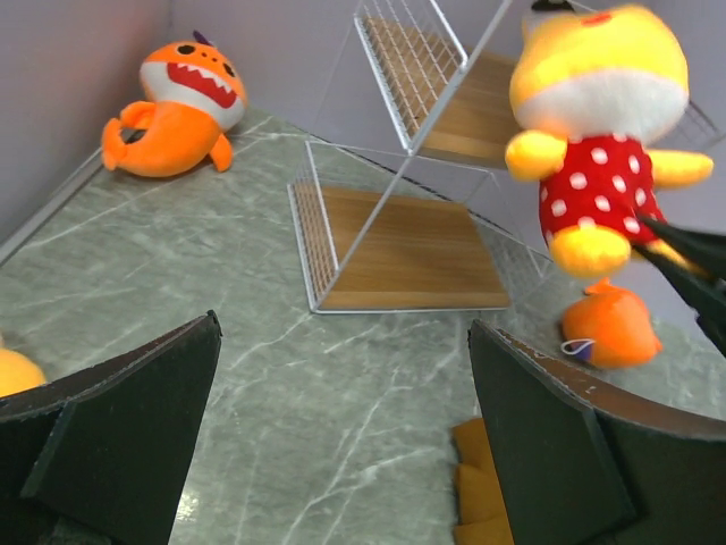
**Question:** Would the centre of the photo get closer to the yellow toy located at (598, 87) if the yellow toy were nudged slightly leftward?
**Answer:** Yes.

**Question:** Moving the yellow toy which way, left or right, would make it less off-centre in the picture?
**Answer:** Left.

